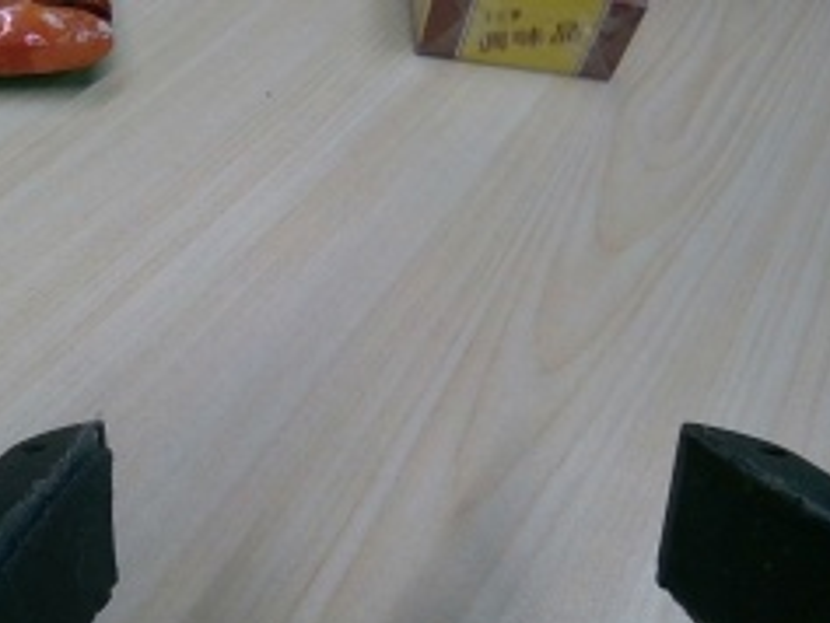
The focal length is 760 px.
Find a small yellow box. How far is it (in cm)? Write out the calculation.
Location: (555, 43)
Edges: (418, 40), (628, 40)
Apparent span = 628 - 418 = 210 px
Actual span ≈ 5.9 cm
Distance = focal length * actual span / apparent span = 760 * 5.9 / 210 = 21.4 cm
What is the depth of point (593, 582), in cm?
14.2
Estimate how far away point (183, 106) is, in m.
0.191
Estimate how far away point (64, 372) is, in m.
0.147
